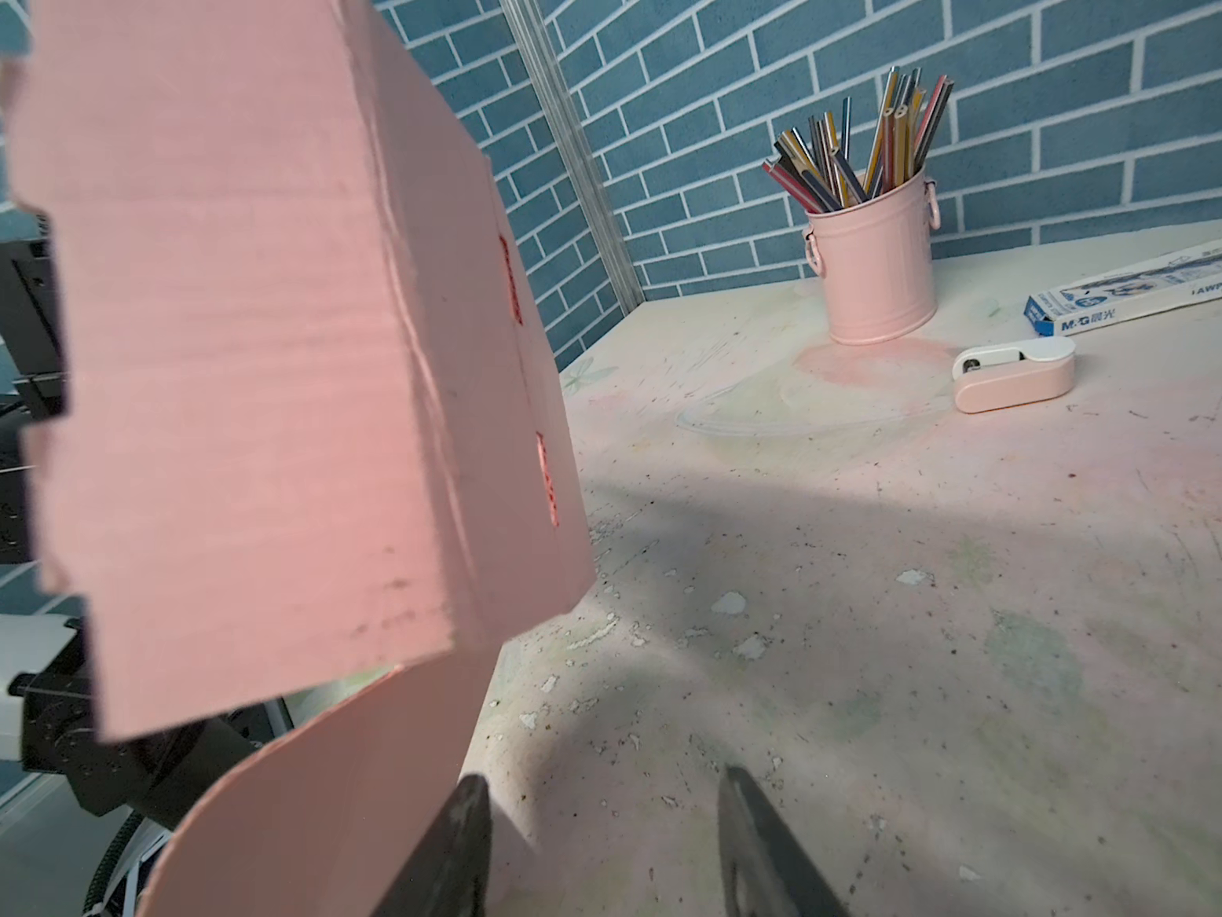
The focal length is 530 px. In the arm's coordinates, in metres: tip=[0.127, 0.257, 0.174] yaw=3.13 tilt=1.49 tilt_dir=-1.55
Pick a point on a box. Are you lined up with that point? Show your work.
Box: pixel (285, 368)
Spot straight below the gripper: (590, 798)
Offset right in the picture ≈ -0.003 m
Offset up in the picture ≈ 0.009 m
Picture right, in the arm's axes = (cos(yaw), sin(yaw)) = (cos(3.13), sin(3.13)) = (-1.000, 0.012)
Picture up, in the arm's axes = (-sin(yaw), cos(yaw)) = (-0.012, -1.000)
Move = offset right × picture right + offset up × picture up = -0.003 × (-1.000, 0.012) + 0.009 × (-0.012, -1.000) = (0.003, -0.009) m
New position = tip + move = (0.127, 0.257) + (0.003, -0.009) = (0.130, 0.248) m
Distance to move = √(0.003² + (-0.009)²) = 0.009 m
Lined up (within 0.02 m)? 0.009 < 0.02, so yes
